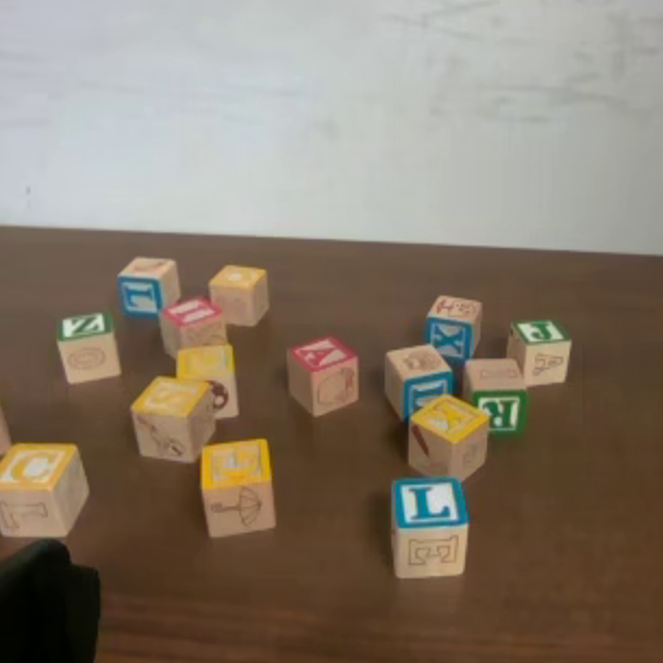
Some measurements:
The width of the cube at pixel 427,498 is 3.1 cm.
